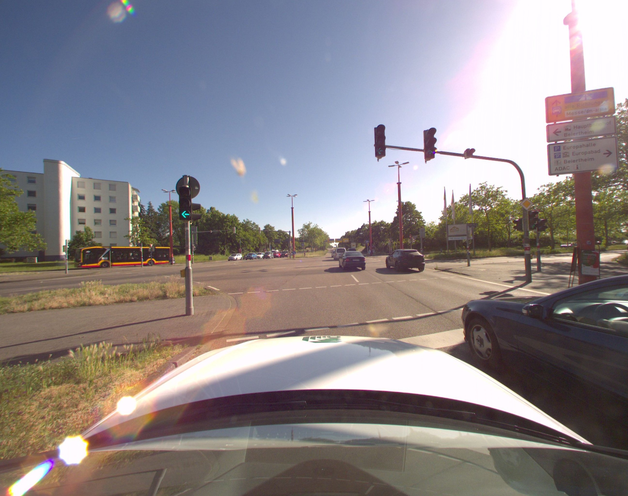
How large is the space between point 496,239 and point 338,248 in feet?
200

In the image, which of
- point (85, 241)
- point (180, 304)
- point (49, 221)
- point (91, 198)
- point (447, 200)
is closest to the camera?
point (180, 304)

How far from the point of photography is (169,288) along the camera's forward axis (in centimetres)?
872

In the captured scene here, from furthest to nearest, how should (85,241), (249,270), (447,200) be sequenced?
1. (85,241)
2. (447,200)
3. (249,270)

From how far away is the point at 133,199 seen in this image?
60.2 metres

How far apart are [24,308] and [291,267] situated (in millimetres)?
16002

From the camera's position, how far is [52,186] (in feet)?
156

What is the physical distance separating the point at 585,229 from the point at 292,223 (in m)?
88.5

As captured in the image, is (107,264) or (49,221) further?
(49,221)

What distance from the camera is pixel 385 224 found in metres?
70.9

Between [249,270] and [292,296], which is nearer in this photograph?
[292,296]

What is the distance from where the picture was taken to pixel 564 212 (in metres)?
39.5

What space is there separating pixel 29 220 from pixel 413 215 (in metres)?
72.8

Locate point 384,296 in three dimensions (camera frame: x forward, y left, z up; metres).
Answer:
(7.77, -2.20, -1.64)

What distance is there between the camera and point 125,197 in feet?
186

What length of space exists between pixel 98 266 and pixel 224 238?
29.7 meters

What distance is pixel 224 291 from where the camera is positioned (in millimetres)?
9509

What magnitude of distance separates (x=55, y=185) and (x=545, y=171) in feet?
242

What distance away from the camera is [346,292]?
8511 mm

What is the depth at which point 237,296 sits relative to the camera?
8.24 metres

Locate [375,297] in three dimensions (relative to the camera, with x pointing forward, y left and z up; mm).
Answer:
(7717, -1883, -1640)

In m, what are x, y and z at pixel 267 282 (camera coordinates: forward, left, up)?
(11.63, 2.50, -1.74)

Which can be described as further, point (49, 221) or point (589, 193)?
point (49, 221)
